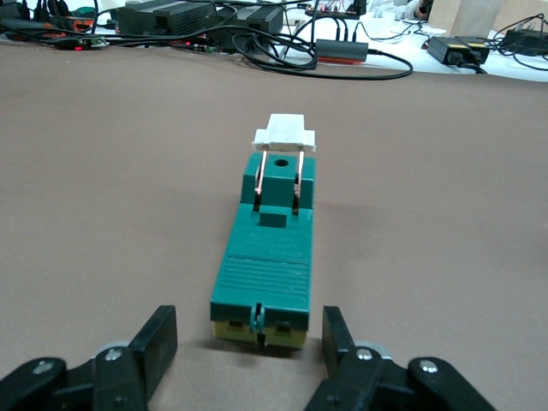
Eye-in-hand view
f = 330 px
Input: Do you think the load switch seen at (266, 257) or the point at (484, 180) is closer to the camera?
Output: The load switch seen at (266, 257) sits closer.
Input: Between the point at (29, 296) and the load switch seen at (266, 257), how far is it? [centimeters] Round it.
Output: The distance is about 13 centimeters.
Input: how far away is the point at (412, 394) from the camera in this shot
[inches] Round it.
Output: I'd say 4 inches.
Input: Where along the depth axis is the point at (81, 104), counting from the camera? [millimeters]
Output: Somewhere near 383 millimeters.
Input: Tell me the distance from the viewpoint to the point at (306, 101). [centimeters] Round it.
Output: Its depth is about 42 centimeters.
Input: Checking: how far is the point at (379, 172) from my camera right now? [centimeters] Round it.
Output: Approximately 29 centimeters.
